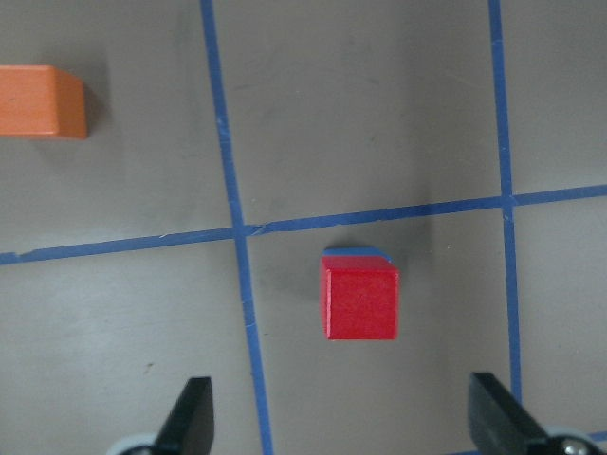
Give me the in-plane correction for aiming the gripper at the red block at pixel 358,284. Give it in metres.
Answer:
0.023 meters to the right and 0.004 meters up
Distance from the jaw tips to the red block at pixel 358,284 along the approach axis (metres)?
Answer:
~0.136 meters
